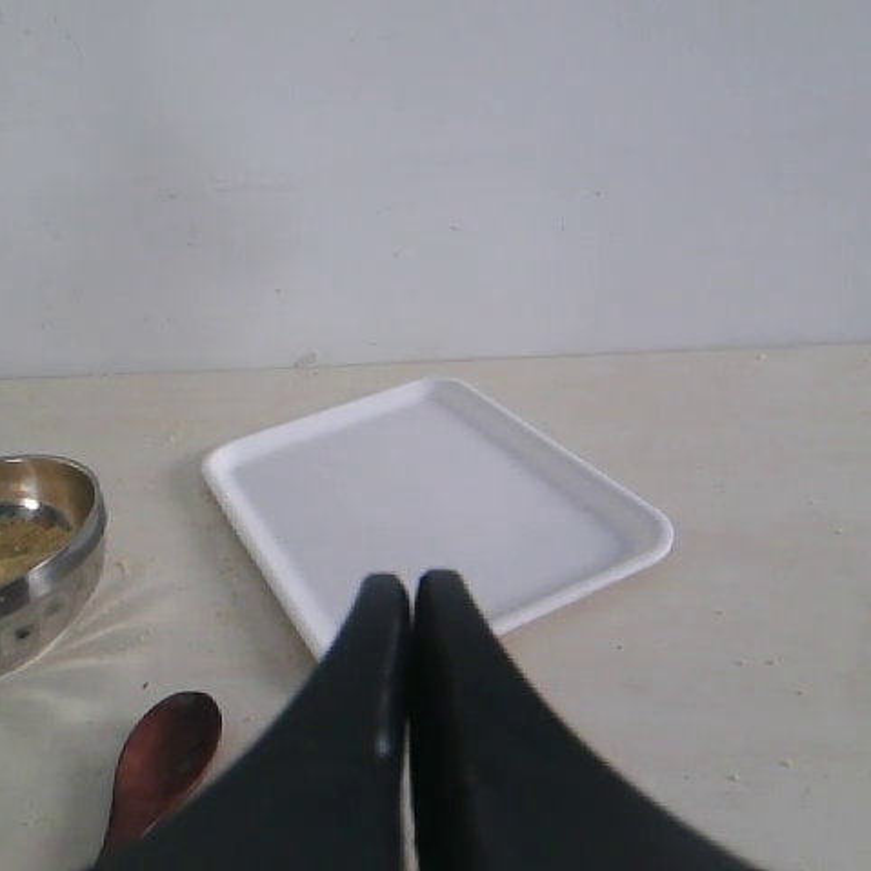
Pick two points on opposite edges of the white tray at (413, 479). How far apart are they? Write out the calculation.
Real span ≈ 19.7 cm
Edge pixels: (263, 571), (586, 464)
Span in pixels = √((586 - 263)² + (571 - 464)²) = 340 px
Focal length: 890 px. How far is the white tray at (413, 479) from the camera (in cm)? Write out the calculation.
Depth = focal length · real span / span in pixels = 890 · 19.7 / 340 = 51.6 cm
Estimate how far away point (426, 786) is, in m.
0.090
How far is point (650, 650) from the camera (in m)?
0.402
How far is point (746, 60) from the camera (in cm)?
56.6
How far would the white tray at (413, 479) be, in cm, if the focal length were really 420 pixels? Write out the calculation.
Depth = focal length · real span / span in pixels = 420 · 19.7 / 340 = 24.3 cm
